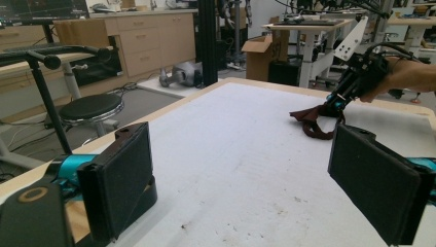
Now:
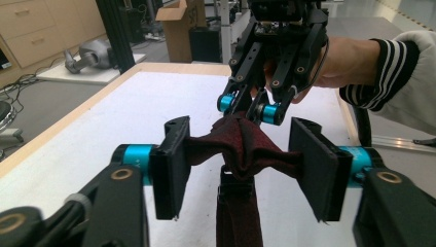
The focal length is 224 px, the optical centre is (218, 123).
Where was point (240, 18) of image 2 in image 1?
[322, 57]
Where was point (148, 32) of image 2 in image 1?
[231, 61]
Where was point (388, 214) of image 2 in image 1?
on the gripper
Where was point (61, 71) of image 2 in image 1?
[155, 83]
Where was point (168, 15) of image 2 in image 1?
[253, 48]
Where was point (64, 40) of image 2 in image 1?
[162, 60]
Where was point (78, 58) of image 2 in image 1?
[170, 75]
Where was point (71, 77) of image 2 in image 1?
[161, 89]
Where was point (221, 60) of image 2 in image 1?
hidden
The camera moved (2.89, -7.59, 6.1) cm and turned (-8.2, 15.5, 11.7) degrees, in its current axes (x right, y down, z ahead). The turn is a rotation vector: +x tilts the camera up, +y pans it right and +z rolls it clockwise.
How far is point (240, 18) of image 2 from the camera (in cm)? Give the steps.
Match in image 1: (322, 57)
Lens distortion: small
With the camera's turn undone = (322, 57) rotated by (8.2, -15.5, -11.7) degrees = (241, 13)
Shift in y = 13 − 18 = -5 px, too small to triangulate
Depth by eye ≈ 237.4 cm
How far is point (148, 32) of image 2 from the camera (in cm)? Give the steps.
Match in image 1: (231, 61)
Lens distortion: small
With the camera's turn undone = (231, 61) rotated by (8.2, -15.5, -11.7) degrees = (151, 27)
Shift in y = 27 − 32 = -5 px, too small to triangulate
Depth by eye ≈ 320.4 cm
